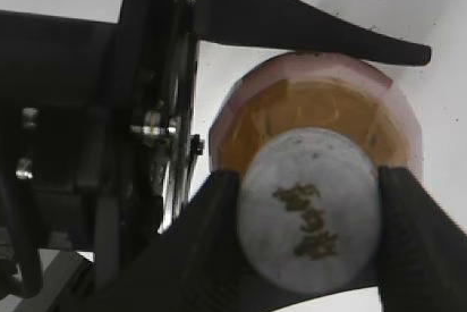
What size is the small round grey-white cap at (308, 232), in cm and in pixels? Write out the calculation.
Real span ≈ 3.3 cm
Edges: (308, 127), (308, 294)
Span in the image = 294 - 127 = 167 px
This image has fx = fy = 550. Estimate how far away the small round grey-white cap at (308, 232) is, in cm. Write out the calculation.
Distance from the camera = focal length * real span / span in the image = 550 * 3.3 / 167 = 10.9 cm
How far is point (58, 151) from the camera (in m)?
0.129
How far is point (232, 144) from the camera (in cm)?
14.4
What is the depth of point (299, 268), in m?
0.106
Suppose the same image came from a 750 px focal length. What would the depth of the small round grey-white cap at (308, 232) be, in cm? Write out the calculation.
Distance from the camera = focal length * real span / span in the image = 750 * 3.3 / 167 = 14.8 cm
